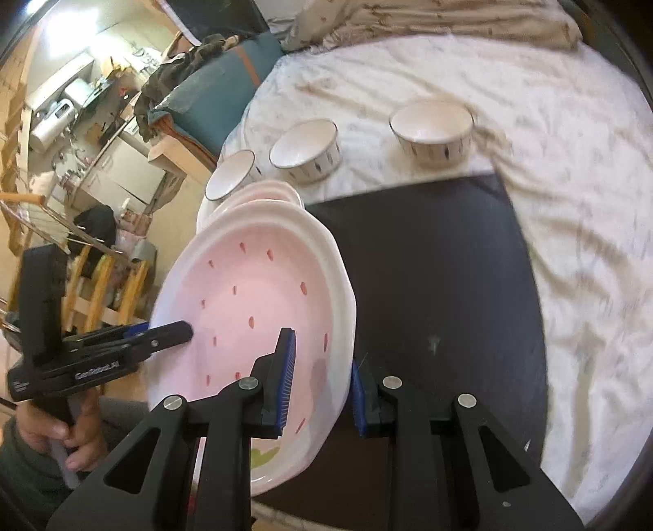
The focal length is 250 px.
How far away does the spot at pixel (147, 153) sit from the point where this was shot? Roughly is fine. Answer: around 1.97 meters
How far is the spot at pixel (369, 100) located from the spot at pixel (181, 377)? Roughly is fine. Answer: around 0.50 meters
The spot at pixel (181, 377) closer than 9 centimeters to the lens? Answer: no
